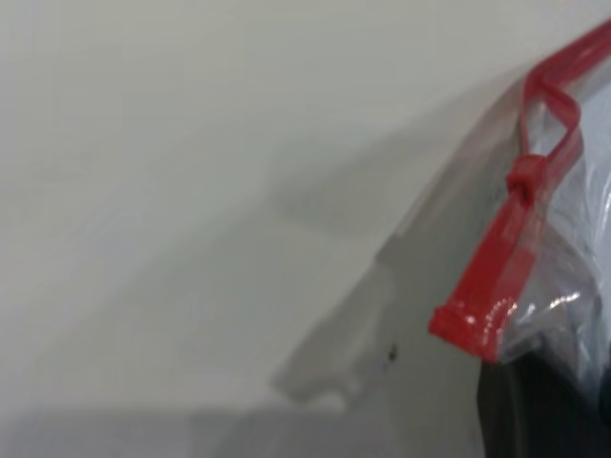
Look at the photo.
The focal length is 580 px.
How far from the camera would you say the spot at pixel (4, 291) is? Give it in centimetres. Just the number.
14.3
